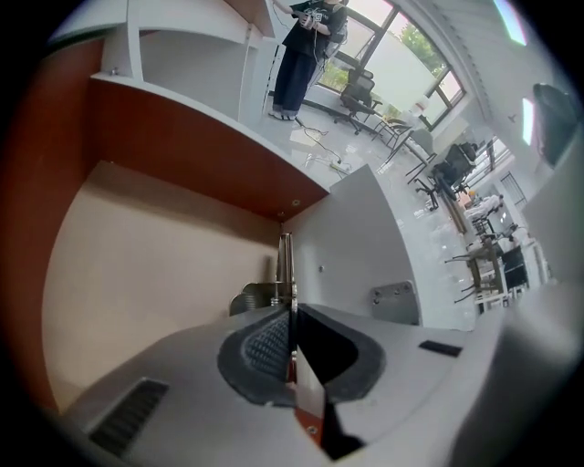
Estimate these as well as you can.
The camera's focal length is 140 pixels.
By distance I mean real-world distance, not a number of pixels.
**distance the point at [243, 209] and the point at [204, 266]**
8.8 cm.

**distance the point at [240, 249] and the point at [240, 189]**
7.0 cm.

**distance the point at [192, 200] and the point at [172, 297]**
10.3 cm.

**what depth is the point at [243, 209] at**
17.6 cm.

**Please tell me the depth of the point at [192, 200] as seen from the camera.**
13.1 cm.

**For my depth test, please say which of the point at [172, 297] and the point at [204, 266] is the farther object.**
The point at [204, 266].

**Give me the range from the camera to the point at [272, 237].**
19.5 cm.

